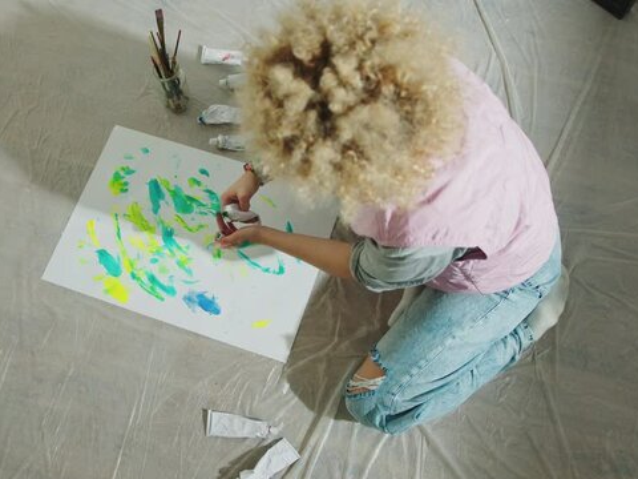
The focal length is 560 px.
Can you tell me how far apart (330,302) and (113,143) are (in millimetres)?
521

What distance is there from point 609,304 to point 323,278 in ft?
1.72

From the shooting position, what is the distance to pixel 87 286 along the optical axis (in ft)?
3.27

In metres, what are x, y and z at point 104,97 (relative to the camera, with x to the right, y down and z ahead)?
(-0.44, -0.29, 1.13)

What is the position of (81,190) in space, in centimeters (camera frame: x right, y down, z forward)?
(-45, -9, 106)

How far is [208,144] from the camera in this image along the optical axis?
109 centimetres

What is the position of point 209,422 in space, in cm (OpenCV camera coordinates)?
(-19, 31, 95)

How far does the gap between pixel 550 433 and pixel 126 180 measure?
2.89 feet

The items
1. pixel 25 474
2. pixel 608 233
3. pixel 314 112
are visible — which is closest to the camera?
pixel 314 112

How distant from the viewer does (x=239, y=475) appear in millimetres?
925

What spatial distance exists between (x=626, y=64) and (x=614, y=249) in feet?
1.36

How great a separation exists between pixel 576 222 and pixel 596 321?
188 mm

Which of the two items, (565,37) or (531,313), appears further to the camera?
(565,37)

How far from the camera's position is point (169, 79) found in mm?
1025

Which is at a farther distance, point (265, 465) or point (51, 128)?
point (51, 128)

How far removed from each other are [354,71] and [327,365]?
23.9 inches

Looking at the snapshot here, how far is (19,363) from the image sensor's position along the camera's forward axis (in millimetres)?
971

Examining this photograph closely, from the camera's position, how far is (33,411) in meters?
0.95

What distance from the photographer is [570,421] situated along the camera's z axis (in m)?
0.99

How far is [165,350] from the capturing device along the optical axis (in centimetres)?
99

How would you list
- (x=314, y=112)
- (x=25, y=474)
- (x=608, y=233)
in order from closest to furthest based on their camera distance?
(x=314, y=112) < (x=25, y=474) < (x=608, y=233)

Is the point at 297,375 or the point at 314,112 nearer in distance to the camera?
the point at 314,112

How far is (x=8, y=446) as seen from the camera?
0.93 m
